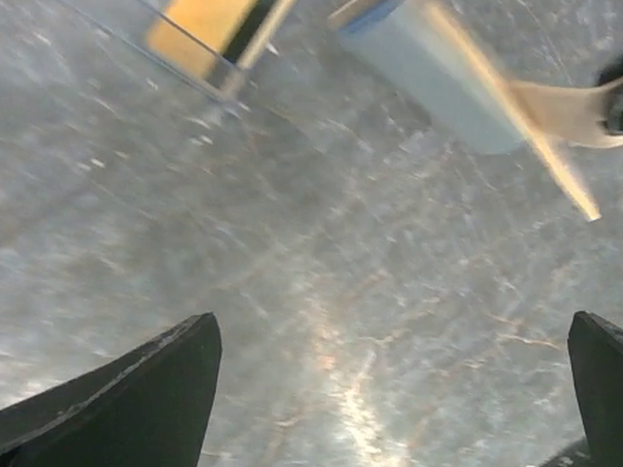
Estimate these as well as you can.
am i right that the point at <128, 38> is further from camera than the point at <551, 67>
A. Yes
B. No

B. No

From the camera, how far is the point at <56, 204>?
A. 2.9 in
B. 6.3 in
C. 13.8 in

C. 13.8 in

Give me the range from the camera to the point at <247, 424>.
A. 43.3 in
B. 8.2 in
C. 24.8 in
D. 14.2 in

D. 14.2 in

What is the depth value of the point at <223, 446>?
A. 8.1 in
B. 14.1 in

B. 14.1 in

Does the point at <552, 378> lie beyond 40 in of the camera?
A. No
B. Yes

A. No

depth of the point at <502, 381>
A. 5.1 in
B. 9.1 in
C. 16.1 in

C. 16.1 in

